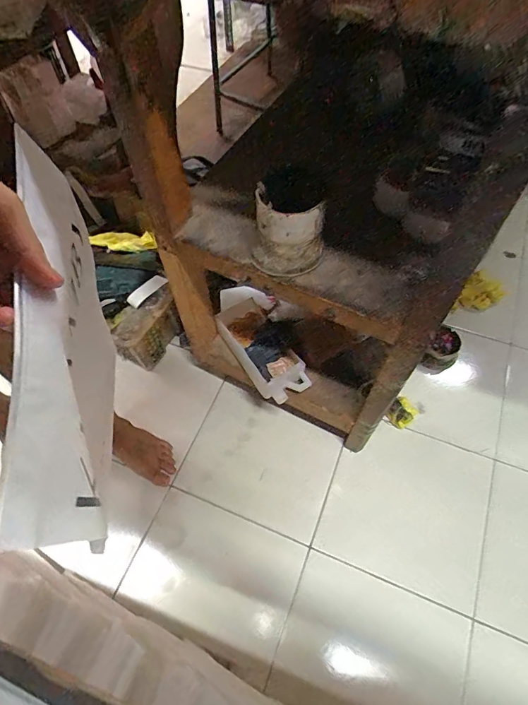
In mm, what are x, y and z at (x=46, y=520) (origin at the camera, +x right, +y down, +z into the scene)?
(-123, 95, 232)

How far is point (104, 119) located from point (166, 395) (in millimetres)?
836

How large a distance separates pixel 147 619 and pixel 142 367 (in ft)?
1.615

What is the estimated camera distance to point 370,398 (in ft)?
2.352

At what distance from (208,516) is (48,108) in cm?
115.4

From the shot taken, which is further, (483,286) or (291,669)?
(483,286)

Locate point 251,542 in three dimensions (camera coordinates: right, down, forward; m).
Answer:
(-0.024, 0.362, 0.781)

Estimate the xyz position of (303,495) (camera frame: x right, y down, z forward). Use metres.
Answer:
(0.078, 0.280, 0.803)

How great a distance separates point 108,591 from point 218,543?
20.9 cm

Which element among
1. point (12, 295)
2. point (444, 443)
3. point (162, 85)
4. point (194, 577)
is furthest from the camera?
point (444, 443)

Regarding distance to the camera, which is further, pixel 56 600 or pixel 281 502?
pixel 281 502

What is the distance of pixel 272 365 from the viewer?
803 millimetres

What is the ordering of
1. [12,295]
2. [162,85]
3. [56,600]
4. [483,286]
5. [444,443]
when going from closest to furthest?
[12,295] → [162,85] → [56,600] → [444,443] → [483,286]

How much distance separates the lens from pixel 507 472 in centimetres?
81.4

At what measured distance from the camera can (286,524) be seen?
2.596 feet

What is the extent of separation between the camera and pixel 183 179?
1.812 feet

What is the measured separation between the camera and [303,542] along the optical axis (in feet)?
2.539

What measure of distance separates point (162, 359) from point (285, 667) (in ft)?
2.105

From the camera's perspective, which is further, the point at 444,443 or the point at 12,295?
the point at 444,443

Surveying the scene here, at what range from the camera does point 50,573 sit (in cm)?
71.2

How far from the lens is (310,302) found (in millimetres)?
520

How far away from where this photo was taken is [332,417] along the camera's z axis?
0.788 m

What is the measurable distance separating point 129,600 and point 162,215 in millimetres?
652
